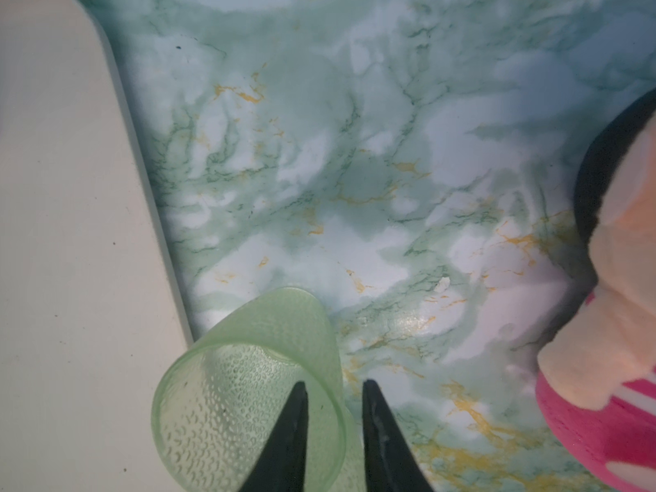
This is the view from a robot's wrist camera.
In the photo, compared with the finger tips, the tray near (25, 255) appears higher.
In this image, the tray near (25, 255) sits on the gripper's left.
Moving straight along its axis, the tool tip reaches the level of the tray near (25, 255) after 0.09 meters.
